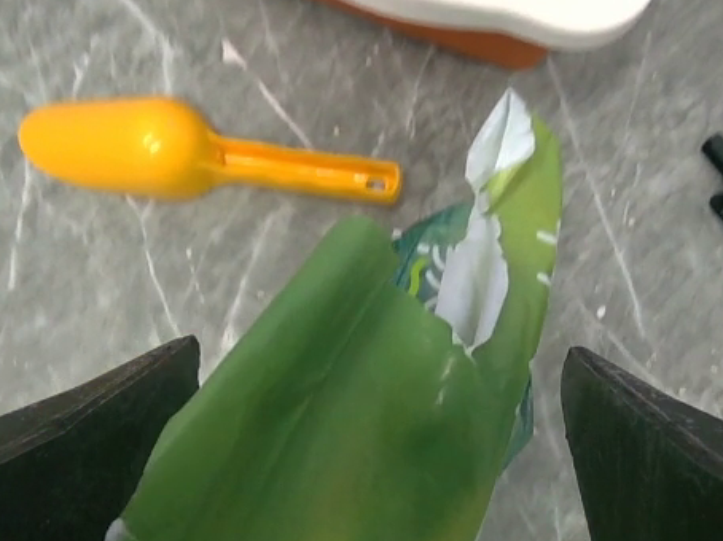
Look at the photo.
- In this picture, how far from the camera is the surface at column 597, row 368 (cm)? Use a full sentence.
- The surface at column 597, row 368 sits 12.1 cm from the camera.
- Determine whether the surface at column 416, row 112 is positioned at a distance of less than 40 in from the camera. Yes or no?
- Yes
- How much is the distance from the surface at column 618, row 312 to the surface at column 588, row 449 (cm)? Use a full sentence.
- In the real scene, the surface at column 618, row 312 and the surface at column 588, row 449 are separated by 30.0 cm, point to point.
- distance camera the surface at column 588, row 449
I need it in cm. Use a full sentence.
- From the lens, the surface at column 588, row 449 is about 12.3 cm away.
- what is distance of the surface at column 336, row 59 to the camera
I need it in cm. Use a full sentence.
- The estimated depth of the surface at column 336, row 59 from the camera is 42.1 cm.
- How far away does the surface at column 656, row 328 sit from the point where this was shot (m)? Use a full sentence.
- The distance from the camera to the surface at column 656, row 328 is 0.396 m.
